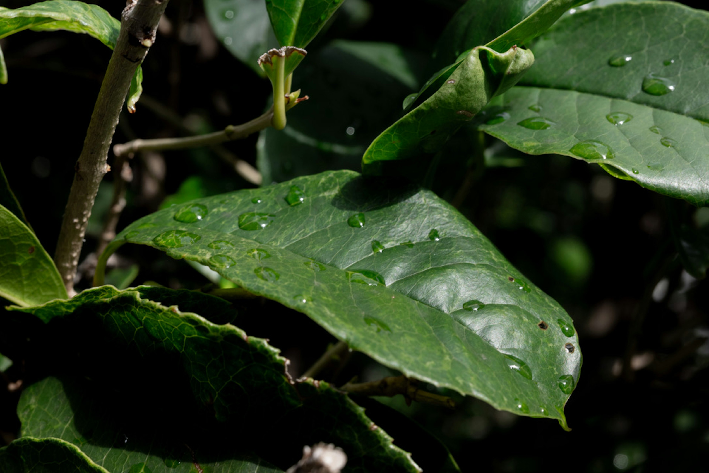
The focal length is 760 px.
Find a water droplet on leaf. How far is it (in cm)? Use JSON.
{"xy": [592, 150], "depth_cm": 13.9}
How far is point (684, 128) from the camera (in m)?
0.14
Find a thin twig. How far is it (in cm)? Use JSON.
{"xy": [399, 389], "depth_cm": 14.4}
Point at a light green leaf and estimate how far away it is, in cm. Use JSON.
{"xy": [384, 281], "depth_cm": 13.5}
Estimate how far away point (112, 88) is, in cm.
13.2
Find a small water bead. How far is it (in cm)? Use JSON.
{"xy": [176, 239], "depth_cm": 13.8}
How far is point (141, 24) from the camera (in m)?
0.12
